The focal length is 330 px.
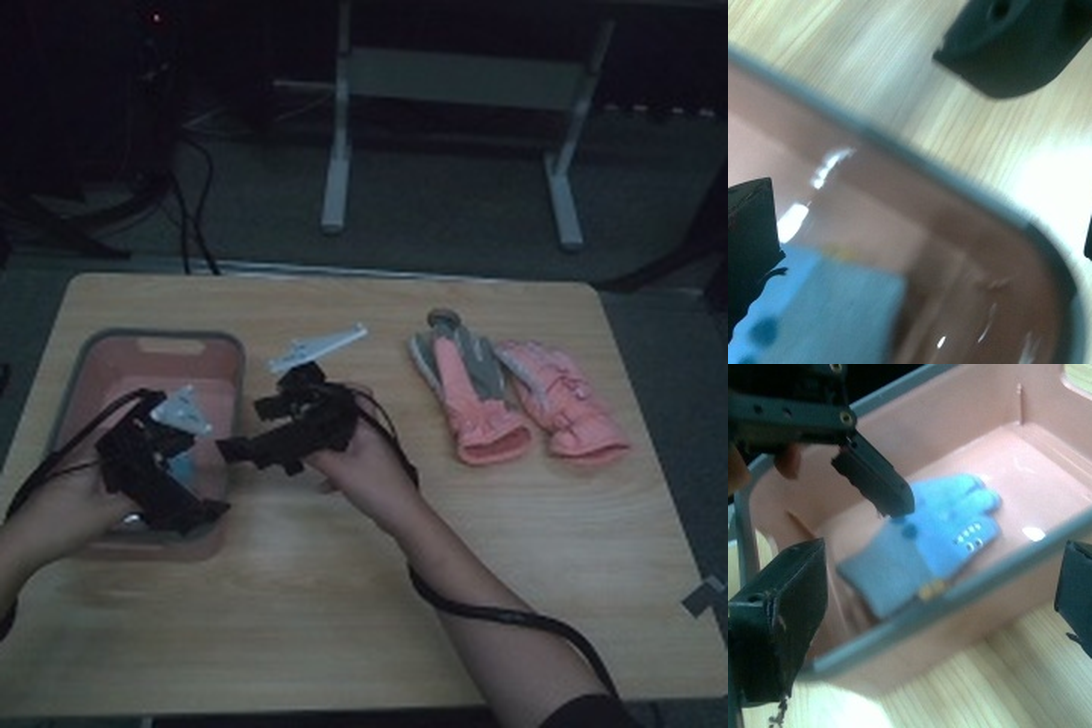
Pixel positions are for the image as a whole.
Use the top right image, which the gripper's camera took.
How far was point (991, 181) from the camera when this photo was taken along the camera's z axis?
0.669 ft

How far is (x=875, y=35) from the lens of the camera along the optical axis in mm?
230

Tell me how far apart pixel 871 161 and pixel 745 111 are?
0.295ft

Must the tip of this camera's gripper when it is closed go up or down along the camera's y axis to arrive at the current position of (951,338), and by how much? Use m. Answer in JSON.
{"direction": "down", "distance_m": 0.076}

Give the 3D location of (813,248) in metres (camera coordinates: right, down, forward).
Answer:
(-0.056, 0.038, 0.189)

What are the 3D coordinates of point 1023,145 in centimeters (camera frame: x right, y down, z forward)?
(7.1, -2.4, 21.0)

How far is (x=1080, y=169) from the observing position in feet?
0.678

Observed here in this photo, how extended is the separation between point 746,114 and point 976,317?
18.8cm

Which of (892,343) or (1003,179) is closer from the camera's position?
(892,343)

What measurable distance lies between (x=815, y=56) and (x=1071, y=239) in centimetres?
20.3

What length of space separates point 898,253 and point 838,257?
0.035 m

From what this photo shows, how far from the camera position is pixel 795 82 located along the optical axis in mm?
220

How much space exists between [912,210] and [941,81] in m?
0.090

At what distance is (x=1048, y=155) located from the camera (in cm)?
20.9

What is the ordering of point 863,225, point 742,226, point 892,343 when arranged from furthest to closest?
point 863,225 → point 892,343 → point 742,226

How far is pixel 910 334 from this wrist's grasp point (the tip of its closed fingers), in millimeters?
97

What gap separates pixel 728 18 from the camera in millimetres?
233

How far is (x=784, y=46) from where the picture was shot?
22.8 cm

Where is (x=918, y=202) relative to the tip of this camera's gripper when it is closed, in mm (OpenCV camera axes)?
(-2, 5, 82)

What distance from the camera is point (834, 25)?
23.3 cm

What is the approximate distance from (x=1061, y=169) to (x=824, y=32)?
0.605ft

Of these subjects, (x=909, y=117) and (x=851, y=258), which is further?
(x=909, y=117)

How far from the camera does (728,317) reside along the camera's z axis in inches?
2.59

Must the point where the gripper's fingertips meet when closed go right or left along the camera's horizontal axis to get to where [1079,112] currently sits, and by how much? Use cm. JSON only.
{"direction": "right", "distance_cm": 10.4}

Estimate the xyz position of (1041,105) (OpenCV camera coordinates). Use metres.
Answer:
(0.086, -0.050, 0.218)

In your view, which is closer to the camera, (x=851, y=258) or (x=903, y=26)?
(x=851, y=258)

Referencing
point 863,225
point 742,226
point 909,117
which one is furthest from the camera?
point 909,117
